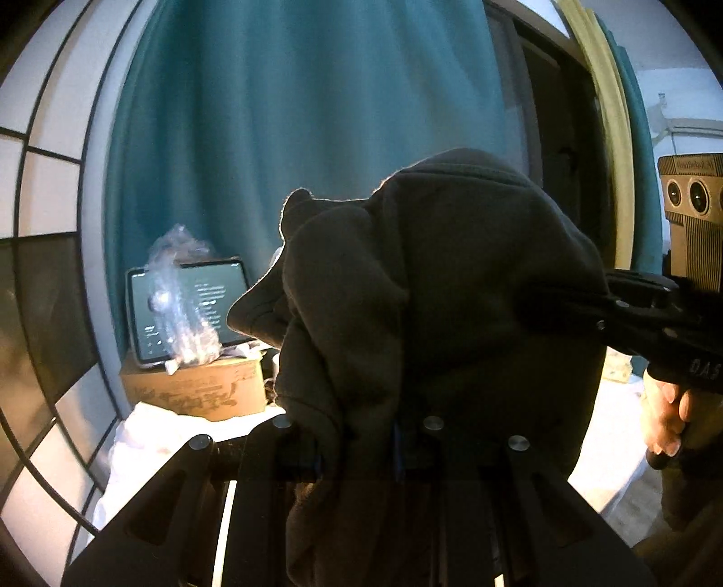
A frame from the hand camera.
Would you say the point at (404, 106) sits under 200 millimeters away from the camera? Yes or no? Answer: no
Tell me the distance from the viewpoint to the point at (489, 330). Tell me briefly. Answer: From where the picture was taken, the point at (489, 330) is about 97 millimeters away.
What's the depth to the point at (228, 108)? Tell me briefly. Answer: In camera coordinates, the point at (228, 108) has a depth of 415 millimeters.
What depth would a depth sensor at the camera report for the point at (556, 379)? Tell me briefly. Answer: The depth of the point at (556, 379) is 95 millimeters.
